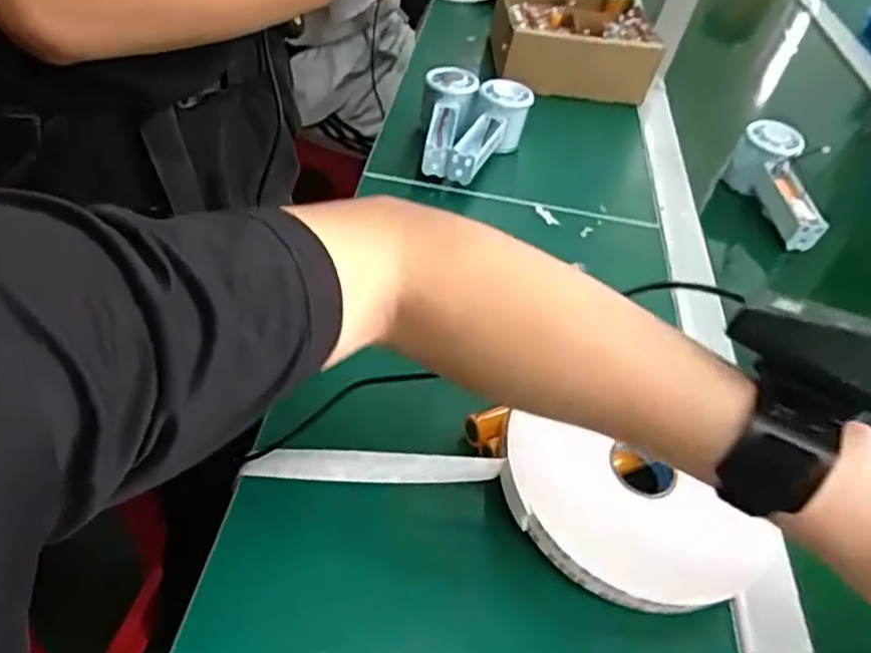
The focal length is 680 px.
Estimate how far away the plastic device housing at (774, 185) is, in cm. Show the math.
Opposite edges: (741, 136), (827, 229)
Actual size ≈ 13.0 cm
Size in pixels = sqrt((827 - 741)^2 + (229 - 136)^2) = 127 px
Depth = focal length * actual size / size in pixels = 680 * 13.0 / 127 = 69.6 cm
